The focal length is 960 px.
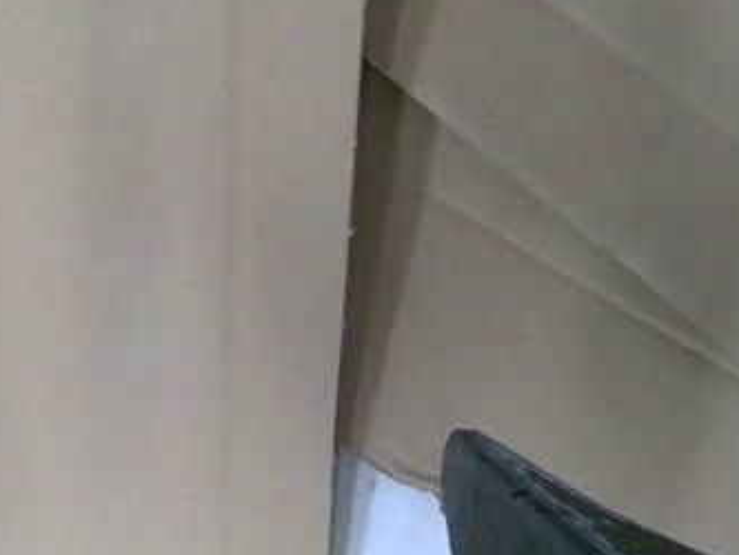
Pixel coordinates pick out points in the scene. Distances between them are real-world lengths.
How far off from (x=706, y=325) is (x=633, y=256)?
0.019m

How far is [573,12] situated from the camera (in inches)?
7.78

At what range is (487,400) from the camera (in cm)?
21.6

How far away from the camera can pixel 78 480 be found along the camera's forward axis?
260 mm

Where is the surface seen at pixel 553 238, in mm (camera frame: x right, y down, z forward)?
(37, -8, 206)

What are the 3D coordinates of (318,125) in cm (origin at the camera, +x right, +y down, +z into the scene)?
(-1.2, -3.4, 21.9)

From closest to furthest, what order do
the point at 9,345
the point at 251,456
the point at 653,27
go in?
1. the point at 653,27
2. the point at 251,456
3. the point at 9,345

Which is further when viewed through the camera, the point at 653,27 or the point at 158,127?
the point at 158,127

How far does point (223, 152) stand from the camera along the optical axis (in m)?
0.229

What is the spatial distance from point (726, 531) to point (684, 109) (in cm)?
8.3

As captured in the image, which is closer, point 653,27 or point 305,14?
point 653,27

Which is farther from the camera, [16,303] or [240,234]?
[16,303]

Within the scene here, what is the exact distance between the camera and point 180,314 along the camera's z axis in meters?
0.240

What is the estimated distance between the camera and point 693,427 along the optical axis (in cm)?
20.1

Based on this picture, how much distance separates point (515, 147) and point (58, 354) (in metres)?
0.135

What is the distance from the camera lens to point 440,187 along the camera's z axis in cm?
21.2

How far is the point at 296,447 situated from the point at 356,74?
0.293ft

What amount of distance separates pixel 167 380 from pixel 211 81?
0.253 feet

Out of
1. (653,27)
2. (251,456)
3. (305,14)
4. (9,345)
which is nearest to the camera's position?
(653,27)

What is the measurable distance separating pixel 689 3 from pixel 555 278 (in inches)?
2.25

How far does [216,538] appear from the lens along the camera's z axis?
246 mm

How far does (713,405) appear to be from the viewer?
0.199 metres

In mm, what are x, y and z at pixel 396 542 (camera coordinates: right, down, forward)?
(6, 63, 229)
